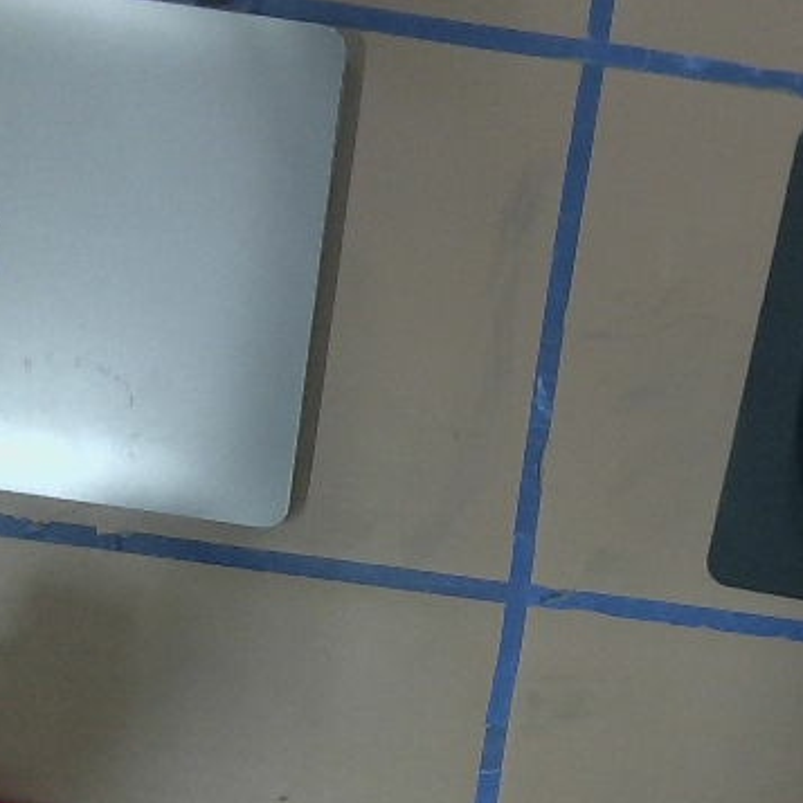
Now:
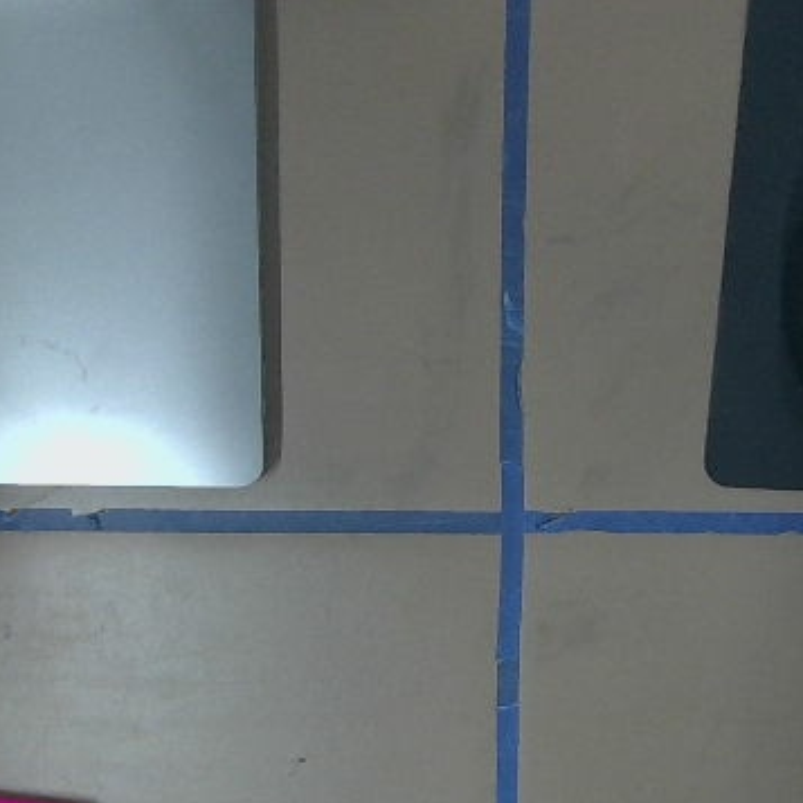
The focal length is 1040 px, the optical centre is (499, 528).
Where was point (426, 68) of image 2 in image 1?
[493, 162]
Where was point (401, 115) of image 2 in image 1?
[464, 202]
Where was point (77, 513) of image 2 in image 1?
[101, 532]
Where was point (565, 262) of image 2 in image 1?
[599, 356]
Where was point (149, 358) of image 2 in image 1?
[194, 395]
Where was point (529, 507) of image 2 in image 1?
[536, 581]
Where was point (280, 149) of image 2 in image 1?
[346, 217]
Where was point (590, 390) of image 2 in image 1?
[608, 478]
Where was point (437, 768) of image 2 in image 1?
out of view
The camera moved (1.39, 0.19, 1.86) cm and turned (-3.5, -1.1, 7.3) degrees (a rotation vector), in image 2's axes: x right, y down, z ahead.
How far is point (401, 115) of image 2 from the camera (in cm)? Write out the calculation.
Match in image 1: (464, 202)
Lens distortion: small
Without the rotation = (464, 202) rotated by (3.5, 1.1, -7.3) degrees = (437, 137)
Disparity in x = 437 - 401 = 36 px
Pixels from centre = 437 - 499 = -62 px
Depth = (focal length · move right - pixels from centre · move ahead) / disparity = (1040 · 1.39 - (-62) · 1.86) / 36 = (1445.6 - (-115.32)) / 36 = 1560.92 / 36 = 43.4 cm
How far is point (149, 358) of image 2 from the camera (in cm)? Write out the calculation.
Match in image 1: (194, 395)
Lens distortion: small
Without the rotation = (194, 395) rotated by (3.5, 1.1, -7.3) degrees = (195, 370)
Disparity in x = 195 - 149 = 46 px
Pixels from centre = 195 - 499 = -304 px
Depth = (focal length · move right - pixels from centre · move ahead) / disparity = (1040 · 1.39 - (-304) · 1.86) / 46 = (1445.6 - (-565.44)) / 46 = 2011.04 / 46 = 43.7 cm
